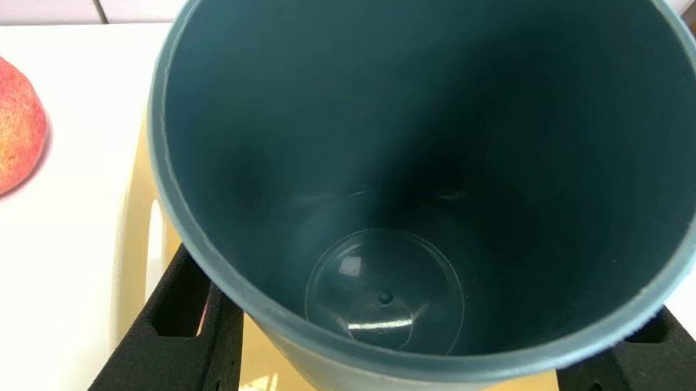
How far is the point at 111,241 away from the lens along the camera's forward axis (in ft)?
0.830

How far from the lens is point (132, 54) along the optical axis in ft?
1.037

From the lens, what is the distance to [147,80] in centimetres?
30.7

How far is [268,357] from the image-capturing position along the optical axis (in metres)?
0.227

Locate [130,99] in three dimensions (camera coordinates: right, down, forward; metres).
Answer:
(-0.132, -0.059, 0.299)

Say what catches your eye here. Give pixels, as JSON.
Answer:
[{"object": "cup wall", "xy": [421, 297]}]

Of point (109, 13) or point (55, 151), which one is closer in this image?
point (55, 151)

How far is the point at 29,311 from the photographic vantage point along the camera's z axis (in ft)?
0.760

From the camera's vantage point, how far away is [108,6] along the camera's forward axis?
323 millimetres

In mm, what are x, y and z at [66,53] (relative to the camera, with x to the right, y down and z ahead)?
(-179, -91, 311)

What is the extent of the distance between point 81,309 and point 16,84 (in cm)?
11.6

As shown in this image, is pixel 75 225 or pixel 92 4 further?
pixel 92 4

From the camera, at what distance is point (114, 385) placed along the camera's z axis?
7.8 cm

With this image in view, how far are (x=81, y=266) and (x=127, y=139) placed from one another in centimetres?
7.9

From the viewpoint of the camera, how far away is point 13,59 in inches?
11.94

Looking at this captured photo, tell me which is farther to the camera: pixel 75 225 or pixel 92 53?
pixel 92 53

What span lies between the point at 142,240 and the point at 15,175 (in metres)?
0.069

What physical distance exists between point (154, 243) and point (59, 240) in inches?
1.88
